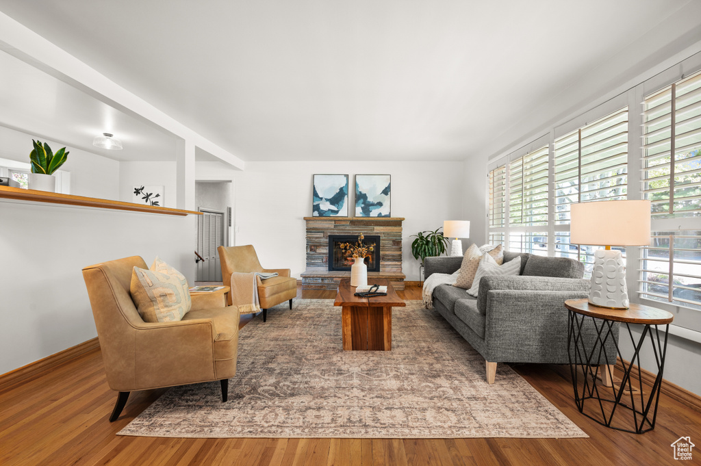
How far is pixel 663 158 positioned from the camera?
2156mm

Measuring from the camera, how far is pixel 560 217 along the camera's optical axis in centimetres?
329

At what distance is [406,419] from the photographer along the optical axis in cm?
173

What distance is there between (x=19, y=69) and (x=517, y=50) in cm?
459

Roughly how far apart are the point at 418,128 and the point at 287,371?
3657mm

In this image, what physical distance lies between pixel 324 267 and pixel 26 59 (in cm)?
486

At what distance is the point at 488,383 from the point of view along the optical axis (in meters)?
2.15

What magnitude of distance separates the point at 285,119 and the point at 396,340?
10.3 feet

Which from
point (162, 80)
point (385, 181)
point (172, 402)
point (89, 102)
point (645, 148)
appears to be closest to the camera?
point (172, 402)

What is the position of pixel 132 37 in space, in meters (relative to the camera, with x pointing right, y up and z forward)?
(-1.70, 1.53, 2.40)

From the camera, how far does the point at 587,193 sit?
286 centimetres

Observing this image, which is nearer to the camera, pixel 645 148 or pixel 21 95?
pixel 645 148

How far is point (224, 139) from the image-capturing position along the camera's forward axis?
5078 mm

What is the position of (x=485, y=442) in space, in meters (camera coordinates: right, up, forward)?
(0.68, -1.06, 1.56)

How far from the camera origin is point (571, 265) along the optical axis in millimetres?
2533

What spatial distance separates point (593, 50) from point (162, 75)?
385 centimetres

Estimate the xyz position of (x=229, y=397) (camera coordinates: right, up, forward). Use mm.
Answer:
(-764, -1043, 1942)

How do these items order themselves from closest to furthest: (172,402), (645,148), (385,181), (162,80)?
(172,402) → (645,148) → (162,80) → (385,181)

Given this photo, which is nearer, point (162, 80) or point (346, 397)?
point (346, 397)

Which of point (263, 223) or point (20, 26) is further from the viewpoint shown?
point (263, 223)

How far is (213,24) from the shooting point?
2240 mm

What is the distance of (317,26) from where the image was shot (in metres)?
2.25

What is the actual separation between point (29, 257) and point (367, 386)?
103 inches
